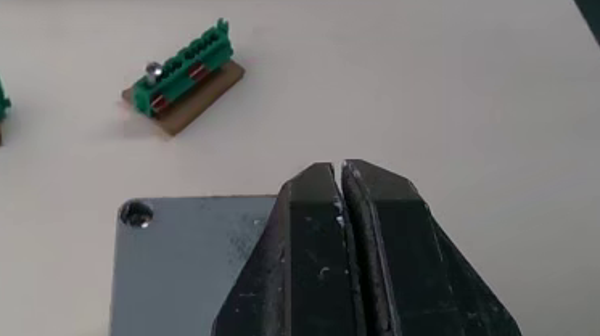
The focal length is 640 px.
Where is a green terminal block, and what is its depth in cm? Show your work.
Location: (166, 81)
Opposite edges: (133, 105), (227, 35)
Span in the image = sqrt((227 - 133)^2 + (105 - 35)^2) = 117 px
True span: about 4.6 cm
Distance = focal length * true span / span in the image = 640 * 4.6 / 117 = 25.2 cm
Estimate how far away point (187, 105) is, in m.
0.244
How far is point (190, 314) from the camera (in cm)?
14.0
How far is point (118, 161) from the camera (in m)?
0.229
